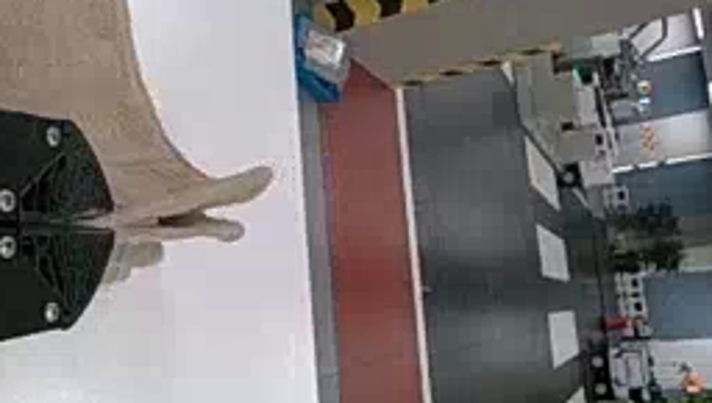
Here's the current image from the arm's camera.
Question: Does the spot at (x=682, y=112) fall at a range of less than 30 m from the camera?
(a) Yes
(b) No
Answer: a

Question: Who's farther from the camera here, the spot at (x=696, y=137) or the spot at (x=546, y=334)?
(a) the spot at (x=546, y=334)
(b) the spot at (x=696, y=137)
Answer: b

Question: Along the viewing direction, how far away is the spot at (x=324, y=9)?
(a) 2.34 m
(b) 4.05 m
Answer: a

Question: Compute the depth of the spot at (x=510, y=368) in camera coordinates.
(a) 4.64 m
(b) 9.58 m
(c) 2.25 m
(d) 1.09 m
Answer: a

